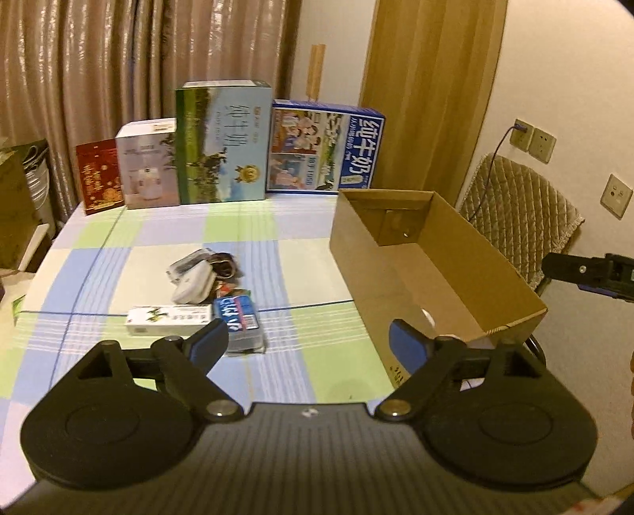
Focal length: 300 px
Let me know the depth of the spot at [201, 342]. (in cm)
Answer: The spot at [201, 342] lies at roughly 11.2 cm from the camera.
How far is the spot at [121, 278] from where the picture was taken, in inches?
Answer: Measured from the camera, the spot at [121, 278] is 17.2 in away.
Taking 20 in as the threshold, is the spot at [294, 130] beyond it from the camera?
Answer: Yes.
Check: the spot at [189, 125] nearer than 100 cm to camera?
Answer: Yes.
